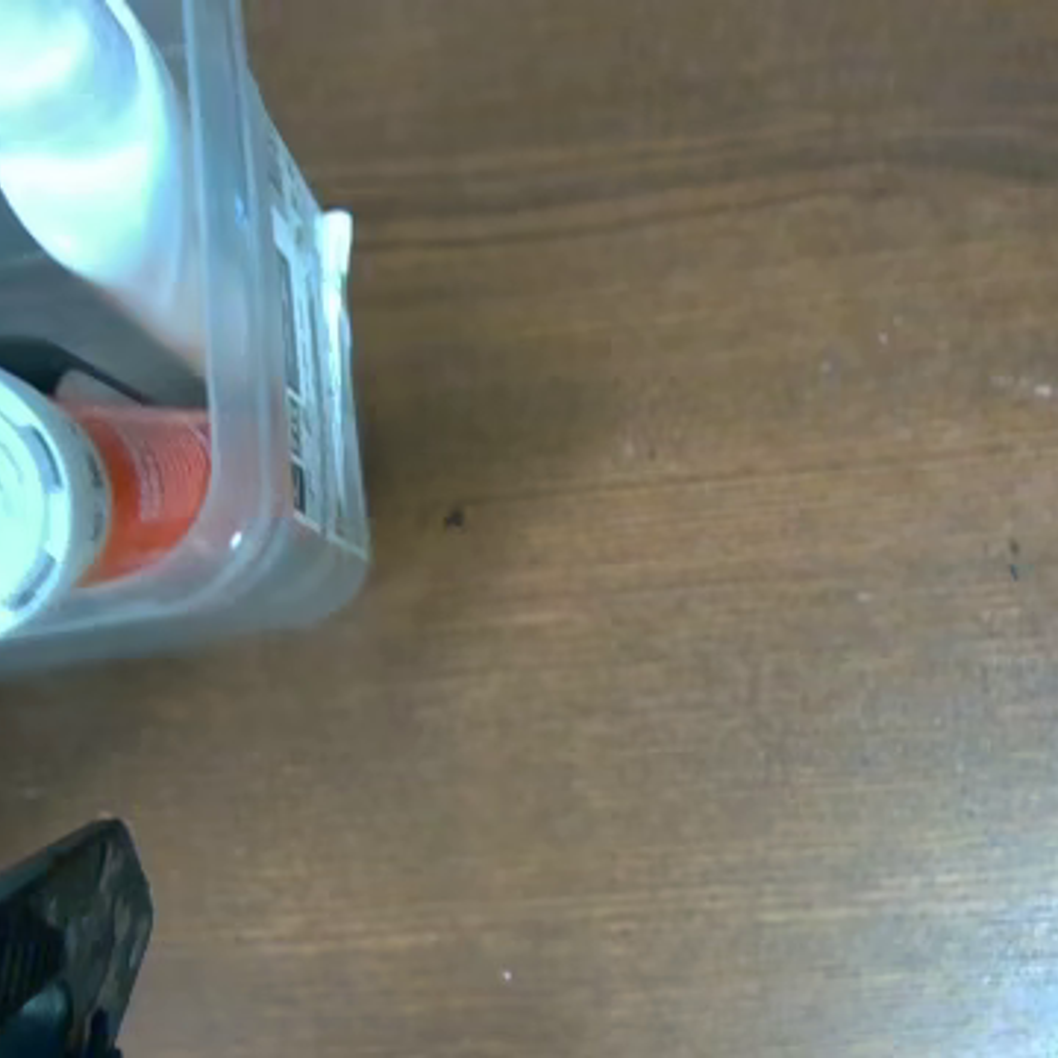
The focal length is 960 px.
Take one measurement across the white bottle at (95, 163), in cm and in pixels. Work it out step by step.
True size ~ 3.3 cm
Endpoints: (18, 216), (181, 106)
Size in the image = sqrt((181 - 18)**2 + (216 - 106)**2) = 197 px
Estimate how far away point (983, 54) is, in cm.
26.6
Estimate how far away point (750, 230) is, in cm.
25.9
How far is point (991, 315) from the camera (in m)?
0.251
